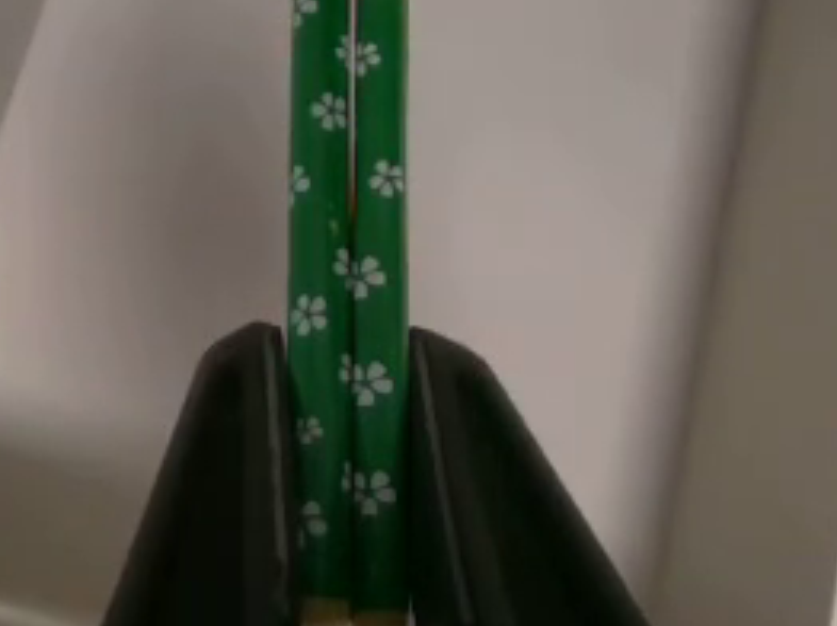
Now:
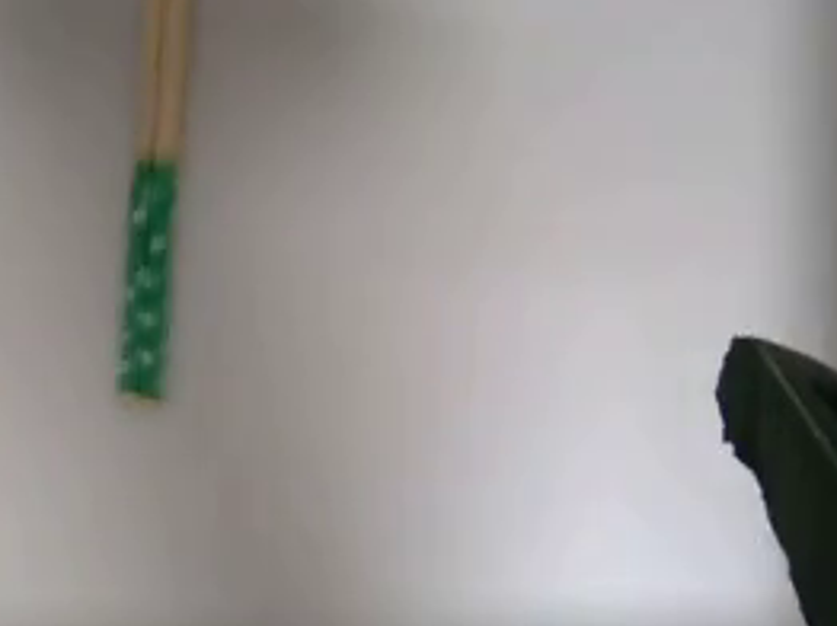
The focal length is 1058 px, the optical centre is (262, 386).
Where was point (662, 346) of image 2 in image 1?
[556, 349]
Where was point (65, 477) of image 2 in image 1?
[120, 325]
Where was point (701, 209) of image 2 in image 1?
[598, 263]
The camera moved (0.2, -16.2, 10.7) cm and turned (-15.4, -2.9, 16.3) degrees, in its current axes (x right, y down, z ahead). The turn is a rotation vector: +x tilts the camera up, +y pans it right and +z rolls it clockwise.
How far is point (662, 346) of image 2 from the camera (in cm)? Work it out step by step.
Same point in image 1: (556, 349)
Lens distortion: small
With the camera's turn undone = (556, 349) rotated by (15.4, 2.9, -16.3) degrees = (567, -42)
Parallax in y = -42 - 346 = -388 px
Pixels from centre = -42 - 386 = -428 px
Depth = (focal length · move down - pixels from centre · move ahead) / parallax = (1058 · (-16.2) - (-428) · 10.7) / (-388) = (-17139.6 - (-4579.6)) / (-388) = -12560 / (-388) = 32.4 cm
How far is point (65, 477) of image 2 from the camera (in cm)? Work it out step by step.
Same point in image 1: (120, 325)
Lens distortion: small
With the camera's turn undone = (120, 325) rotated by (15.4, 2.9, -16.3) degrees = (115, 71)
Parallax in y = 71 - 477 = -406 px
Pixels from centre = 71 - 386 = -315 px
Depth = (focal length · move down - pixels from centre · move ahead) / parallax = (1058 · (-16.2) - (-315) · 10.7) / (-406) = (-17139.6 - (-3370.5)) / (-406) = -13769.1 / (-406) = 33.9 cm
